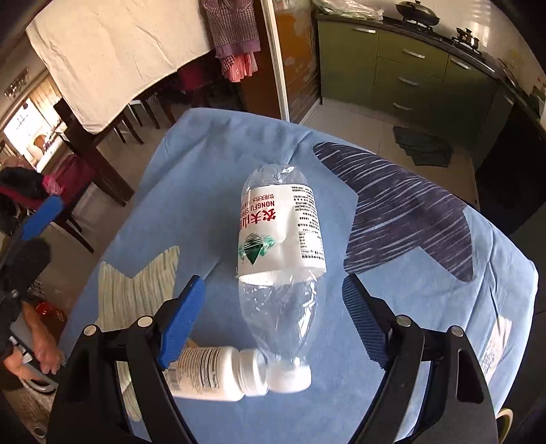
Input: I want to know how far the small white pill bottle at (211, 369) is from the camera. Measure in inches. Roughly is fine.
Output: 5 in.
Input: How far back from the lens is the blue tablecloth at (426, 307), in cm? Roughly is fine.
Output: 14 cm.
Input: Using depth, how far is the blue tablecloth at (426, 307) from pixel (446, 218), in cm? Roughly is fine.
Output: 9 cm.
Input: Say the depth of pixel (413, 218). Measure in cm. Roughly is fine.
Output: 17 cm.
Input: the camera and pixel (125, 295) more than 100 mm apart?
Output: Yep.
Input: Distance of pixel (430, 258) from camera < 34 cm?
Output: Yep.
